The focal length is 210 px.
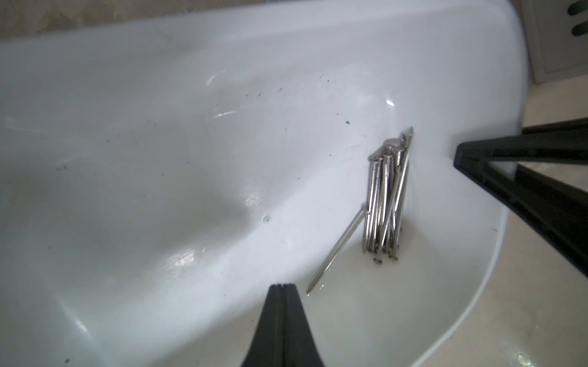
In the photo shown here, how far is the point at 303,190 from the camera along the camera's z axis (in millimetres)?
135

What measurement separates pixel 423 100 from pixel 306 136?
0.068 meters

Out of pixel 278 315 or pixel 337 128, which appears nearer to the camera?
pixel 278 315

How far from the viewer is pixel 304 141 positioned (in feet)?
0.423

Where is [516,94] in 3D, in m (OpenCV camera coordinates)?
(0.098, -0.034, 0.088)

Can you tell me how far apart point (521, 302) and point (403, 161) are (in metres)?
0.178

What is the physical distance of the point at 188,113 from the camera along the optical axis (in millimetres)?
104

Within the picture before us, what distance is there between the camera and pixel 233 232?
0.125m

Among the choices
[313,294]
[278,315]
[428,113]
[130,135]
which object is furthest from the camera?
[313,294]

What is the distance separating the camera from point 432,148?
0.125m

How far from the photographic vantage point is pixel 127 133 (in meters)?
0.096

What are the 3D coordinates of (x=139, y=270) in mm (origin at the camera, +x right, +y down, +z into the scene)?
(-80, 47, 112)

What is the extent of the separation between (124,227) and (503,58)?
18.9 centimetres

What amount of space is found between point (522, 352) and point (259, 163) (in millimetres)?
291

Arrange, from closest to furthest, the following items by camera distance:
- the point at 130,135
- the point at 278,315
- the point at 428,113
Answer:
the point at 278,315, the point at 130,135, the point at 428,113

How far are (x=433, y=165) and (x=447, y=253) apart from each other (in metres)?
0.056

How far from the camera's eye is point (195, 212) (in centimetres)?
11.5

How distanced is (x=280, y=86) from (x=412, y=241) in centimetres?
13.4

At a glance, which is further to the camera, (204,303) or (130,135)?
(204,303)

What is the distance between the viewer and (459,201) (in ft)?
0.407

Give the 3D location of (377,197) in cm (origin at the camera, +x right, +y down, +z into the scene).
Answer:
(6.6, 1.3, 14.8)

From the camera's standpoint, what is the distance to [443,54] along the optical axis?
0.099 m
